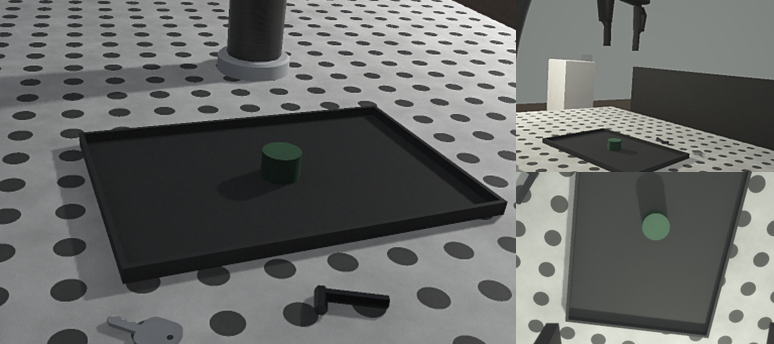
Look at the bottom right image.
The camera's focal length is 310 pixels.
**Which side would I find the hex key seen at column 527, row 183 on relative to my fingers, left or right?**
Easy: left.

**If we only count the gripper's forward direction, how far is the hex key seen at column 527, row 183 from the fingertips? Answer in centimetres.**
About 23.8 cm along the axis.

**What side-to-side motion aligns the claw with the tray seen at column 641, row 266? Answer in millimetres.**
For the tray seen at column 641, row 266: 20 mm to the left.

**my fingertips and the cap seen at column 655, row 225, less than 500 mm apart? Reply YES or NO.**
YES

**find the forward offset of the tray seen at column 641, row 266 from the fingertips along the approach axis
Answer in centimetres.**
Close to 24.4 cm.

